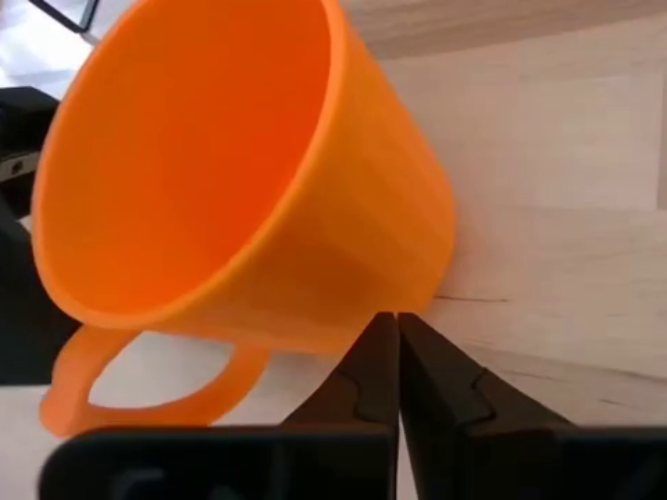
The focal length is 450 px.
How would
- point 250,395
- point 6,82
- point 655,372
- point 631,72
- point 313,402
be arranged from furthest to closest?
1. point 6,82
2. point 250,395
3. point 631,72
4. point 655,372
5. point 313,402

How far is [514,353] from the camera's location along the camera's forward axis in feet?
0.440

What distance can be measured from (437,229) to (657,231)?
0.063 metres

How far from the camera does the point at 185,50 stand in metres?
0.132

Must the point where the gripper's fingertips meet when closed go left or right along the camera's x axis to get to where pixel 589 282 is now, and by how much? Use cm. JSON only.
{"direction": "right", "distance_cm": 5.9}

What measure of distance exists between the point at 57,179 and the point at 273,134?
0.067 metres

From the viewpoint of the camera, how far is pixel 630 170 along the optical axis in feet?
0.433

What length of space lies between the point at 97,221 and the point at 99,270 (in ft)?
0.054

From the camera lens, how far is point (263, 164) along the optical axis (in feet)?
0.542

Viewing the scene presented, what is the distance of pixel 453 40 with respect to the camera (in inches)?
7.02

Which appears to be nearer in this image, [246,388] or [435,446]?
[435,446]

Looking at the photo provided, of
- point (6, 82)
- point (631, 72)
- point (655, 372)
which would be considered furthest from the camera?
point (6, 82)

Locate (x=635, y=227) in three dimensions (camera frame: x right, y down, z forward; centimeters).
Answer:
(8.8, -0.7, 12.7)

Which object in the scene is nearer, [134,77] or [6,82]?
[134,77]

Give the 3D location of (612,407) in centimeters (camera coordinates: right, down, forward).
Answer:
(7.5, 4.3, 11.8)

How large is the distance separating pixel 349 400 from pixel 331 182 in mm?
40

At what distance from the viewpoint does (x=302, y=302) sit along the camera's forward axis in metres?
0.103

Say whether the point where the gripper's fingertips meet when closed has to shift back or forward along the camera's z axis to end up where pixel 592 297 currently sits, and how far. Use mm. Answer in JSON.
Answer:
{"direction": "forward", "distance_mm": 19}

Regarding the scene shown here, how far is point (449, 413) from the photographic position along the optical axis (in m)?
0.064

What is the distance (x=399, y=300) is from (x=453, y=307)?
2.7 cm

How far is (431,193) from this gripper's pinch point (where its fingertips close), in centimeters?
4.3

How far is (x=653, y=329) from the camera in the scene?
0.118 meters

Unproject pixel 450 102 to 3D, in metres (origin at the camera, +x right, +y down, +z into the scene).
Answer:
(0.045, -0.056, 0.171)

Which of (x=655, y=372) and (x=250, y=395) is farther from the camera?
(x=250, y=395)

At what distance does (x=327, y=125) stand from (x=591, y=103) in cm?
10.9

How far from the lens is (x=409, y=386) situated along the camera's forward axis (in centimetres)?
8.6

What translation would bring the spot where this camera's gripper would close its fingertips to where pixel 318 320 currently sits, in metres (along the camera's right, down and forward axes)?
(-0.020, -0.002, 0.005)
